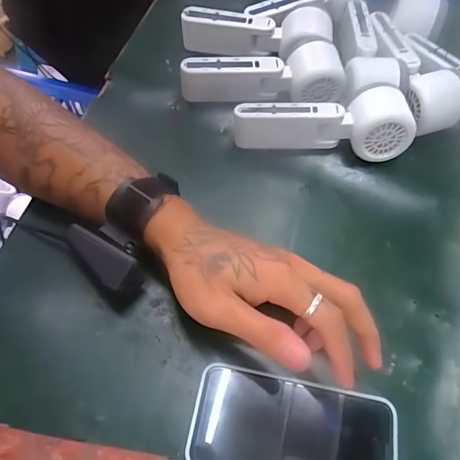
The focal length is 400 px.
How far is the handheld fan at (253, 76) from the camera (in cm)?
41.2
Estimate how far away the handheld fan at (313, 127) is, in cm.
38.6
